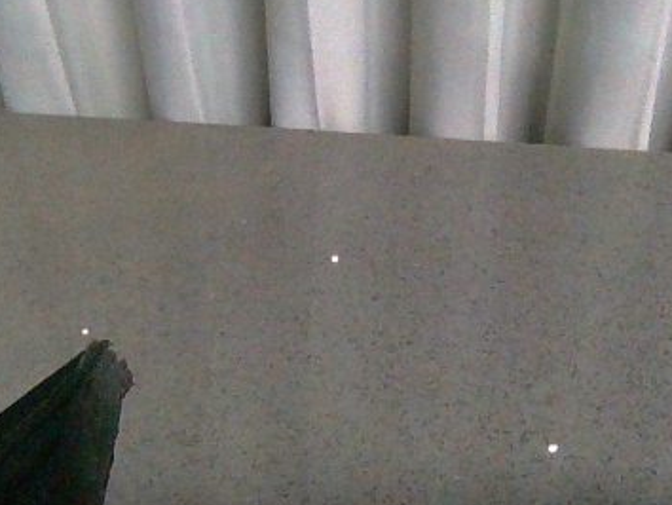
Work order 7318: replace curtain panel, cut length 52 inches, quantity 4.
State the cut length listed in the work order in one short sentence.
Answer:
The cut length is 52 inches.
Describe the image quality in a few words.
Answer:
Dim and grainy
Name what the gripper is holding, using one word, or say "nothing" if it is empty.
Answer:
Nothing
Is it more than 110 cm from the camera to the point at (287, 289)? (yes/no)
Answer:
no
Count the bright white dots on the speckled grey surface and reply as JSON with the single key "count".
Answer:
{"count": 3}
